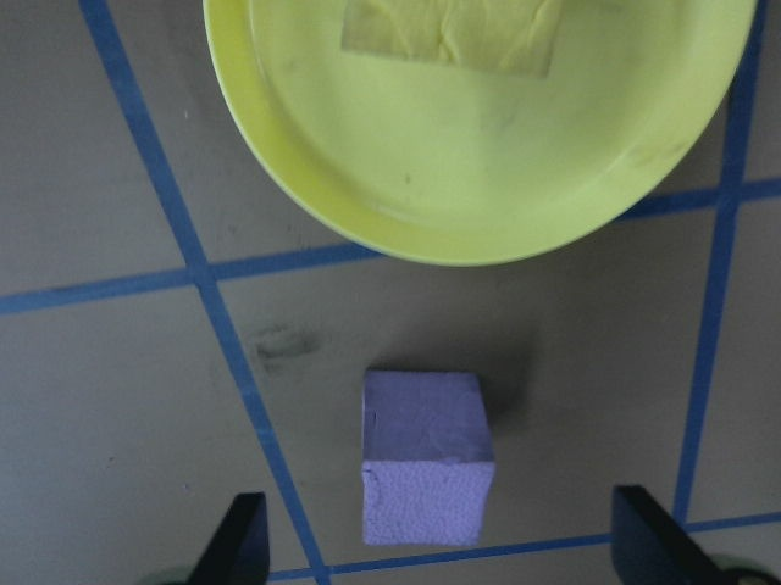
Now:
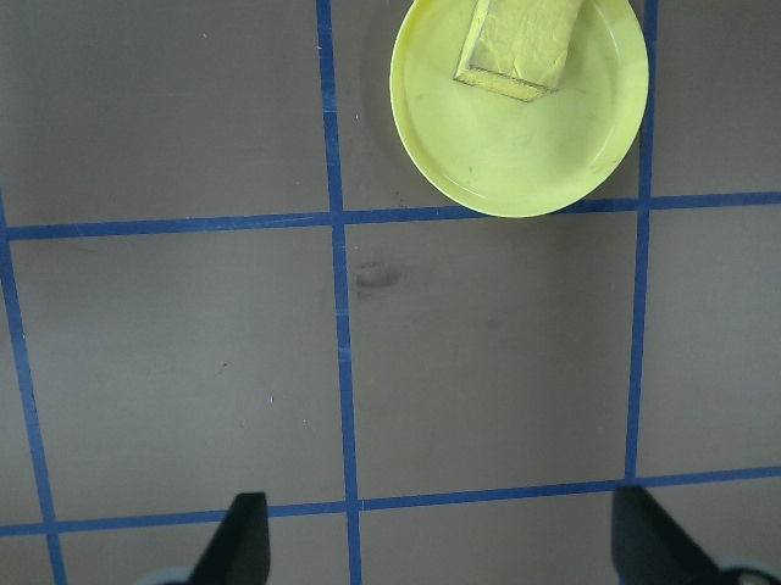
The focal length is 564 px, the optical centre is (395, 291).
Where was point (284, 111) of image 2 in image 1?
[56, 120]
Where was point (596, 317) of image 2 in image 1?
[635, 362]
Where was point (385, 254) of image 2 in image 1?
[291, 314]
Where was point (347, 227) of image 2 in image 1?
[221, 284]
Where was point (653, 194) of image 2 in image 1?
[747, 177]
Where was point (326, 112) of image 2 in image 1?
[129, 114]
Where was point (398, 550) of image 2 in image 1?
out of view
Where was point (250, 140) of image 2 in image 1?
[20, 176]
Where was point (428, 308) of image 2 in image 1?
[374, 375]
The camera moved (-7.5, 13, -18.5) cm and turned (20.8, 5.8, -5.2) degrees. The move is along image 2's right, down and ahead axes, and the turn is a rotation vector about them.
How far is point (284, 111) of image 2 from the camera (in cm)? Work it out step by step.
Same point in image 1: (56, 120)
Lens distortion: small
Without the rotation = (56, 120) rotated by (-20.8, -5.8, 5.2) degrees = (2, 293)
Disparity in x = 2 - 284 = -282 px
Pixels from centre = 2 - 395 = -393 px
Depth = (focal length · move right - pixels from centre · move ahead) / disparity = (564 · (-7.5) - (-393) · (-18.5)) / (-282) = (-4230 - 7270.5) / (-282) = -11500.5 / (-282) = 40.8 cm
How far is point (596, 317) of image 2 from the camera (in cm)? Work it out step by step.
Same point in image 1: (635, 362)
Lens distortion: small
Without the rotation = (635, 362) rotated by (-20.8, -5.8, 5.2) degrees = (578, 605)
Disparity in y = 605 - 317 = 288 px
Pixels from centre = 605 - 291 = 314 px
Depth = (focal length · move down - pixels from centre · move ahead) / disparity = (564 · 13 - 314 · (-18.5)) / 288 = (7332 - (-5809)) / 288 = 13141 / 288 = 45.6 cm
